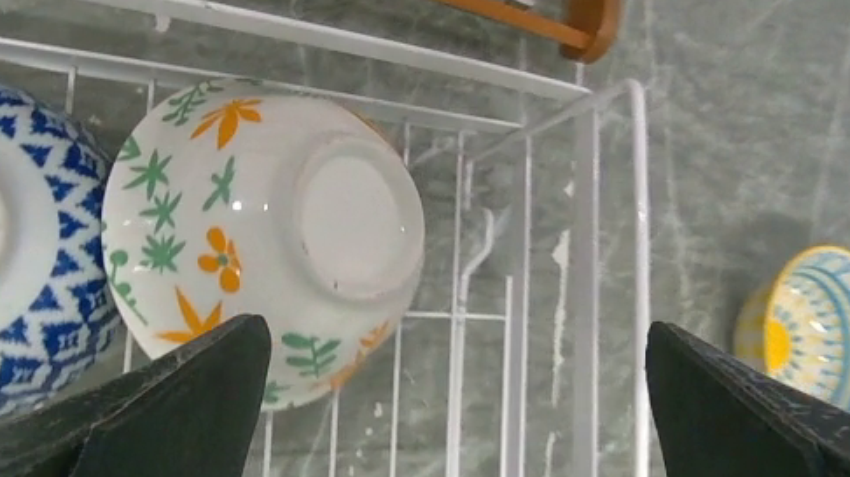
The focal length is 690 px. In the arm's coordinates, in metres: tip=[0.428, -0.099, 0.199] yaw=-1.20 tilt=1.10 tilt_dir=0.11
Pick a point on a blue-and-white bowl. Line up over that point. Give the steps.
Blue-and-white bowl: at (11, 315)
Spot straight below the gripper: (351, 346)
Offset right in the image: about -0.096 m
Offset up in the image: about 0.006 m
Image right, in the arm's axes = (cos(yaw), sin(yaw)) = (cos(-1.20), sin(-1.20)) = (0.362, -0.932)
Image up, in the arm's axes = (-sin(yaw), cos(yaw)) = (0.932, 0.362)
Move = offset right * image right + offset up * image up = -0.096 * (0.362, -0.932) + 0.006 * (0.932, 0.362) = (-0.029, 0.092) m
Goal = tip + move = (0.428, -0.099) + (-0.029, 0.092) = (0.399, -0.007) m
Length of the move = sqrt((-0.029)^2 + 0.092^2) = 0.096 m
Lined up before moving (within 0.02 m)? 0.096 >= 0.02, so no
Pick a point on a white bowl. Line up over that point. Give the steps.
White bowl: at (259, 201)
Spot straight below the gripper: (351, 346)
Offset right in the image: about -0.034 m
Offset up in the image: about 0.041 m
Image right, in the arm's axes = (cos(yaw), sin(yaw)) = (cos(-1.20), sin(-1.20)) = (0.362, -0.932)
Image up, in the arm's axes = (-sin(yaw), cos(yaw)) = (0.932, 0.362)
Move = offset right * image right + offset up * image up = -0.034 * (0.362, -0.932) + 0.041 * (0.932, 0.362) = (0.026, 0.047) m
Goal = tip + move = (0.428, -0.099) + (0.026, 0.047) = (0.454, -0.052) m
Length of the move = sqrt(0.026^2 + 0.047^2) = 0.054 m
Lined up before moving (within 0.02 m)? 0.054 >= 0.02, so no
